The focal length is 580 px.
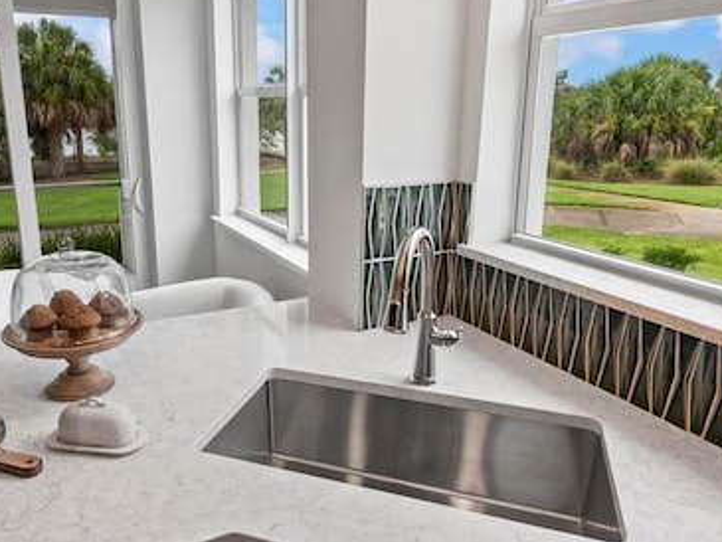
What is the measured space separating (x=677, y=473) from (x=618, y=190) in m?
0.61

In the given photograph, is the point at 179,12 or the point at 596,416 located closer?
the point at 596,416

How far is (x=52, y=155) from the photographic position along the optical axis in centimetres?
302

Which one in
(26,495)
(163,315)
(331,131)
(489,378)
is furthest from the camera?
(163,315)

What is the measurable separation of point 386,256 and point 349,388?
385 millimetres

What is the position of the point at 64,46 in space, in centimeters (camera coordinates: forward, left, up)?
(295, 161, 122)

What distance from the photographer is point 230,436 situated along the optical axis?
3.64ft

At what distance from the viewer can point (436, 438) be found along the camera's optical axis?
47.3 inches

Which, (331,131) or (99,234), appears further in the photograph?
(99,234)

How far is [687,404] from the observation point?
105 cm

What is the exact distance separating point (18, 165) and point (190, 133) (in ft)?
3.07

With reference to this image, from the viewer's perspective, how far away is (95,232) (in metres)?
3.28

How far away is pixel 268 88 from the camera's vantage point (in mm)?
2695

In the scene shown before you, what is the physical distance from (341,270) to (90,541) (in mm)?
918

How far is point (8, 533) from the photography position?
2.41 ft

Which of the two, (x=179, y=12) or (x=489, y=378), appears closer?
(x=489, y=378)

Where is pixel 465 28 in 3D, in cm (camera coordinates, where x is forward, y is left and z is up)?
(143, -25, 60)

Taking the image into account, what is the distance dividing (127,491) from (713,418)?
93 cm

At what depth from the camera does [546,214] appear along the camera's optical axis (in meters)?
1.52

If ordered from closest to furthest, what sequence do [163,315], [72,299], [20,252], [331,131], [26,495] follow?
[26,495], [72,299], [331,131], [163,315], [20,252]

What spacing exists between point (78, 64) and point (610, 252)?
2.89m

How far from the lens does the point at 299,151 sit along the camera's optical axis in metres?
2.46

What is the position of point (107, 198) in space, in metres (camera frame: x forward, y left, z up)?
(3.26, 1.50, 0.43)
